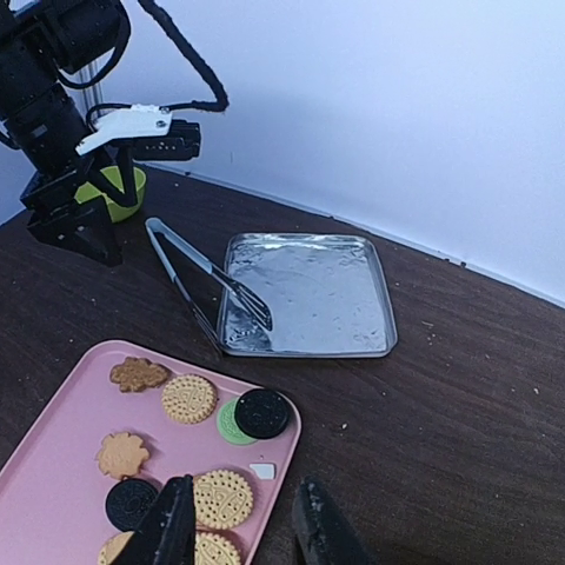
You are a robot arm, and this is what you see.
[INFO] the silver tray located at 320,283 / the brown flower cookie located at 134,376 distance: 9.2 inches
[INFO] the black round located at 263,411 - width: 1.8 inches
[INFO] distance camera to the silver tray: 18.0 inches
